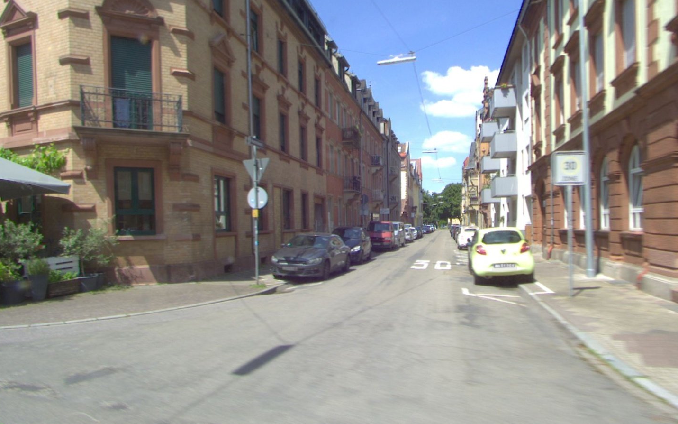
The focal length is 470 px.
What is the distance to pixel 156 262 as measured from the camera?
44.2 ft

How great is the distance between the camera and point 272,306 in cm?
964

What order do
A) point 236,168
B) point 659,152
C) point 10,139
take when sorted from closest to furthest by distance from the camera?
point 659,152, point 10,139, point 236,168

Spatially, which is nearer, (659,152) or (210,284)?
(659,152)

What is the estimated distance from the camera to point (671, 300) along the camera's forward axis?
8.29m

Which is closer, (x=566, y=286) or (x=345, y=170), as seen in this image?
(x=566, y=286)

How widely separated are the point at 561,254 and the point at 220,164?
13.4 meters

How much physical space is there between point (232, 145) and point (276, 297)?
23.6 feet

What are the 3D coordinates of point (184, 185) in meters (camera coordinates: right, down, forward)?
(-4.43, -0.73, 13.84)

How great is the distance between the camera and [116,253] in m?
13.1

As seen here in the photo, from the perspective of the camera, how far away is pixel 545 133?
20.1 m

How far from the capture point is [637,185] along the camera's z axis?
1164 centimetres

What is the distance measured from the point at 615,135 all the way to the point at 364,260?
13.9 meters

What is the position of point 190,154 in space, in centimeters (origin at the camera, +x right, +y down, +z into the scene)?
(-428, -158, 1394)

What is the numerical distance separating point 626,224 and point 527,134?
570 inches

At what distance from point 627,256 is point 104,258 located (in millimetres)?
13638

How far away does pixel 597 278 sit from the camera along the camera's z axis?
12.2 meters

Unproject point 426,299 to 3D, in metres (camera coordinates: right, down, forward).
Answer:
(1.93, 1.83, 10.00)

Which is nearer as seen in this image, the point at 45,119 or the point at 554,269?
the point at 45,119

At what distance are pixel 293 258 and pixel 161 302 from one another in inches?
176

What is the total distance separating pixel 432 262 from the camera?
19.7 metres

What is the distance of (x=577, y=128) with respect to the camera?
15503 millimetres

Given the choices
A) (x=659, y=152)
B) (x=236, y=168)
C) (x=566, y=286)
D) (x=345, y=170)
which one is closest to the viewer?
(x=659, y=152)
